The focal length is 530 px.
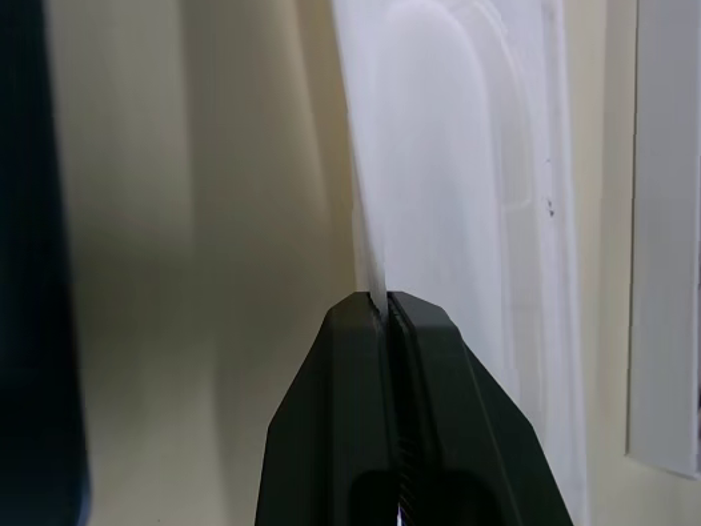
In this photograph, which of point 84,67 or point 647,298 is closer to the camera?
point 84,67

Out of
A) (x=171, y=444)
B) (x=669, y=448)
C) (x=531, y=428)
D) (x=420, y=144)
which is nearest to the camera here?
(x=531, y=428)

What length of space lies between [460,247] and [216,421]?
74 millimetres

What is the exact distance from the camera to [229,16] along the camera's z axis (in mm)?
98

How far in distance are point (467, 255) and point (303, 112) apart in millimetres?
58

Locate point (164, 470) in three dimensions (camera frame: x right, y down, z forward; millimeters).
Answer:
(-33, 37, 90)

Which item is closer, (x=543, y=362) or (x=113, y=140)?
(x=113, y=140)

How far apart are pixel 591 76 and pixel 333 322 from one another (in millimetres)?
145

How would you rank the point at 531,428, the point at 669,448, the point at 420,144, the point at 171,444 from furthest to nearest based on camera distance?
1. the point at 669,448
2. the point at 420,144
3. the point at 171,444
4. the point at 531,428

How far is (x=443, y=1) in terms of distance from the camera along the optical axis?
132 mm

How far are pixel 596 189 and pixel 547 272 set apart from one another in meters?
0.047

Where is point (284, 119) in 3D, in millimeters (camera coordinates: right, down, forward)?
(-13, -29, 105)

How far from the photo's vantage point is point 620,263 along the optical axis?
0.196 meters

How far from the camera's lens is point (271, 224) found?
0.104m

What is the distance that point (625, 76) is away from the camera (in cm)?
19.4

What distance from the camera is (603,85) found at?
7.23 inches

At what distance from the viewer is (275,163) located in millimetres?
104

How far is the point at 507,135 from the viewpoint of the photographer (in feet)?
0.482

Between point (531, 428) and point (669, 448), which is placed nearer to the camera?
point (531, 428)

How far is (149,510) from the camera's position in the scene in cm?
8.9

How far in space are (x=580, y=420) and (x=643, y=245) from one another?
7.4cm

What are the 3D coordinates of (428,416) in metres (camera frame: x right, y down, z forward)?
(0.009, 0.019, 0.064)
